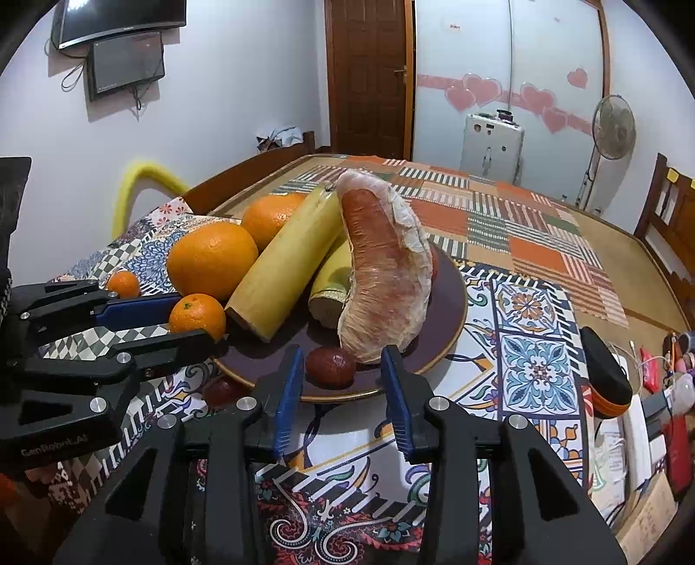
what depth is the spot at (468, 165) at
Report lengths in meters. Digits only.
=> 1.408
How far does the spot at (129, 235) sit from the spot at (276, 507) (meters)? Digits only.
=> 0.696
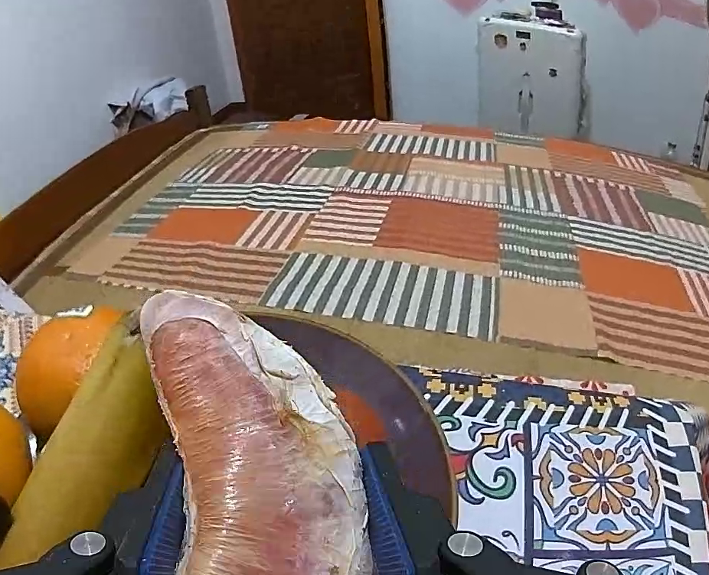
what depth is the spot at (626, 531) at
Report lengths in meters. Digits only.
=> 0.148
How far does the spot at (432, 220) sit from the spot at (335, 539) (meters)? Digits only.
=> 0.675
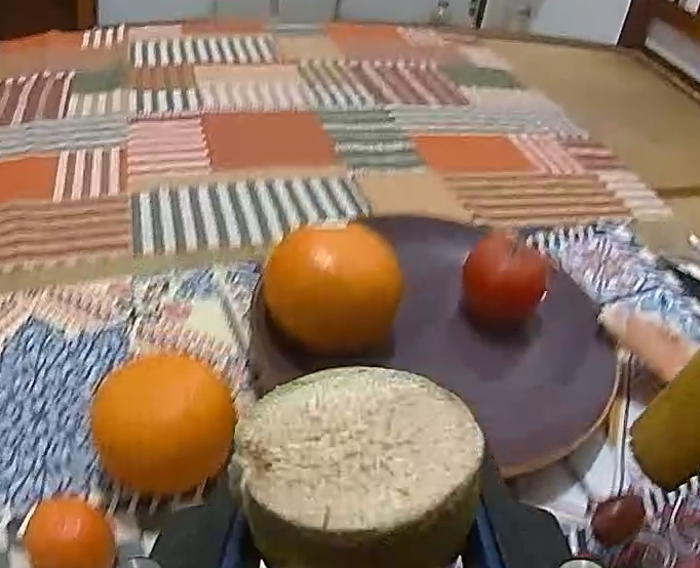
what depth is the spot at (279, 8) at
Report lengths in meters. Digits only.
=> 1.710
How far does the spot at (279, 8) sit from the spot at (25, 23) (meters)? Digits only.
=> 1.317
